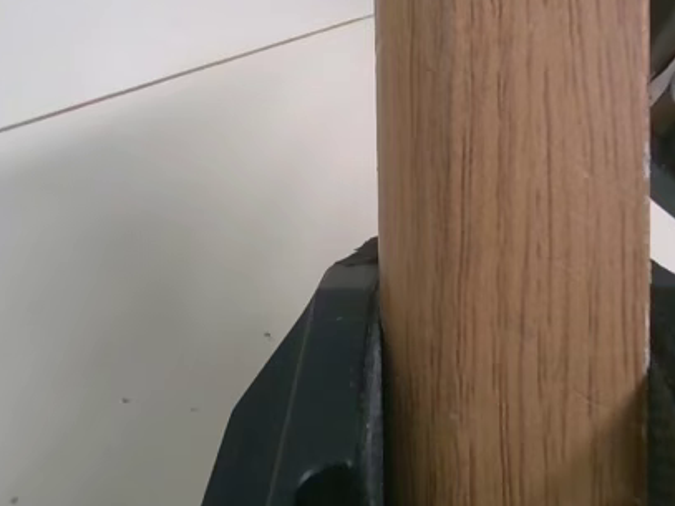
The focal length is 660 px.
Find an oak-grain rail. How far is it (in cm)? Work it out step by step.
Position in the image: (514, 206)
Edges: (378, 204), (649, 204)
Size in pixels = 649 - 378 = 271 px
Actual size ≈ 2.9 cm
Distance = focal length * actual size / size in pixels = 660 * 2.9 / 271 = 7.1 cm
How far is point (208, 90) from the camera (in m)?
0.345
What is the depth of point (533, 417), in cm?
6.6
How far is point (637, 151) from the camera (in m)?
0.069
